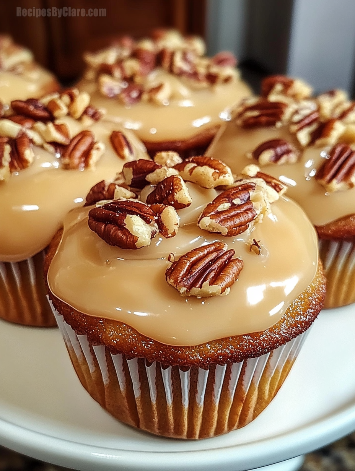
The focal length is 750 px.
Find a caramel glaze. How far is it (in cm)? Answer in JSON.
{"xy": [162, 304], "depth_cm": 18.9}
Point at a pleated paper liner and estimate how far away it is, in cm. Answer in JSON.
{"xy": [179, 387], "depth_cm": 20.2}
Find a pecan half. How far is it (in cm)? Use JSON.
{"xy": [204, 271], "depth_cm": 18.9}
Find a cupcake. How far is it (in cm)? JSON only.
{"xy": [184, 296], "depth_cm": 18.9}
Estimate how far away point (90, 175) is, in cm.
23.7
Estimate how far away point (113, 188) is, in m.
0.212
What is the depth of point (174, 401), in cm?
20.7
